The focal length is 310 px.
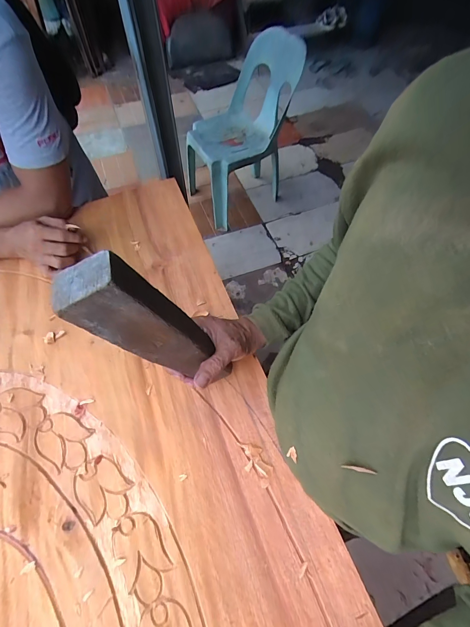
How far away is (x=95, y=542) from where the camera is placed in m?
0.393

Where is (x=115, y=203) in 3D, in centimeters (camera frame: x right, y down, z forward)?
(-25.7, -23.4, 67.3)

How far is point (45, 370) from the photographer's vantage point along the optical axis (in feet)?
1.651

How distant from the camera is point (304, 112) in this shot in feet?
7.629

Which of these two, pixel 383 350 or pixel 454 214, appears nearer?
pixel 454 214

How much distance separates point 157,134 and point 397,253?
0.638 metres

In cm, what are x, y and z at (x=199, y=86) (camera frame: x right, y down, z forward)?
(-26.0, -166.0, 230.4)

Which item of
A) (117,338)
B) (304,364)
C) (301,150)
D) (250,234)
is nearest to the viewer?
(117,338)

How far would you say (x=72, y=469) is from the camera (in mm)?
433

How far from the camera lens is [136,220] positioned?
0.665 m

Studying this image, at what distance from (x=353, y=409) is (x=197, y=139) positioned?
163.9cm

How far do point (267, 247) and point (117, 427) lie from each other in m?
1.463

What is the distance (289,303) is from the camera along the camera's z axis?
1.484 feet

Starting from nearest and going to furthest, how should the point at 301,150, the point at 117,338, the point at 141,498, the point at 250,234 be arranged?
the point at 117,338 → the point at 141,498 → the point at 250,234 → the point at 301,150

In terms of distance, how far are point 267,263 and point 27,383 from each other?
1.382 meters

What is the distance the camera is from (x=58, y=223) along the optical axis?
56.9 cm

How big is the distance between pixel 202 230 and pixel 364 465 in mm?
1704

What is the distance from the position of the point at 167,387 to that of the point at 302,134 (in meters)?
2.494

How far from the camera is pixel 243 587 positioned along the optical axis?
0.366 meters

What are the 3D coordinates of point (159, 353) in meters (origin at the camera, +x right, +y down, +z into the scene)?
(-0.081, 0.043, 0.337)

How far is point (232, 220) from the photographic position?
5.816 feet

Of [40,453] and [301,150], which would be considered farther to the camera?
[301,150]

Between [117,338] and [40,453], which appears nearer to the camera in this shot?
[117,338]
